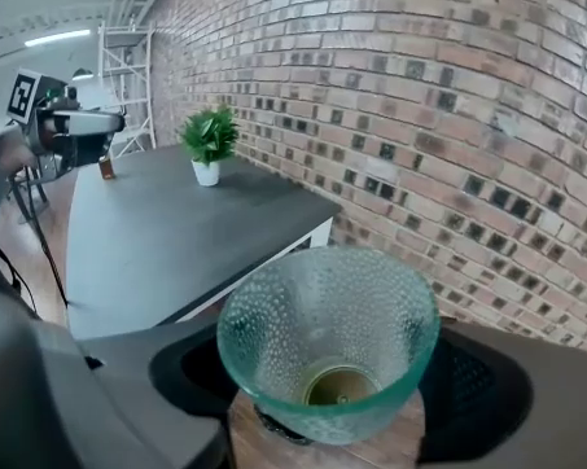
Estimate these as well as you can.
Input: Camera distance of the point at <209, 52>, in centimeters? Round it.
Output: ~84 cm
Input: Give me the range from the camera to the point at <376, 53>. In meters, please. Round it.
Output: ~0.37 m
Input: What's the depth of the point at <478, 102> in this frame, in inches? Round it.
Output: ~10 in
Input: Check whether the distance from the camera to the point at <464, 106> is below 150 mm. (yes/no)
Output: no
